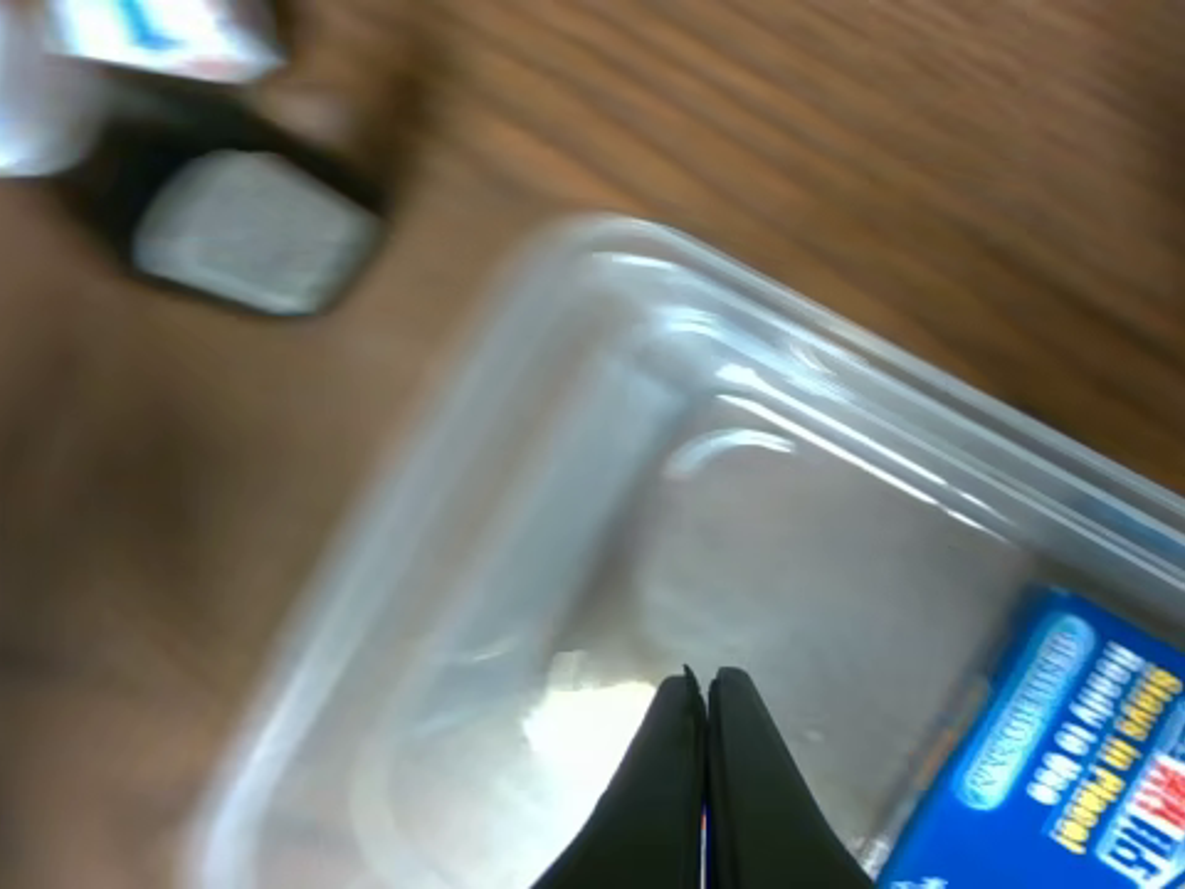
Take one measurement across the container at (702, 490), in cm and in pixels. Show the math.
Actual span: about 13.7 cm
Opposite edges: (817, 310), (848, 842)
Span in pixels = sqrt((848 - 817)^2 + (842 - 310)^2) = 533 px
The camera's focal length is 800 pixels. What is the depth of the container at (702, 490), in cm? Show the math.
Depth = focal length * actual span / span in pixels = 800 * 13.7 / 533 = 20.6 cm
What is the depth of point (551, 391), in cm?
22.5
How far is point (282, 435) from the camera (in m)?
0.238
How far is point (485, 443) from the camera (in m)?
0.227
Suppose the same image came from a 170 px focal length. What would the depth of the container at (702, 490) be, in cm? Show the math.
Depth = focal length * actual span / span in pixels = 170 * 13.7 / 533 = 4.4 cm
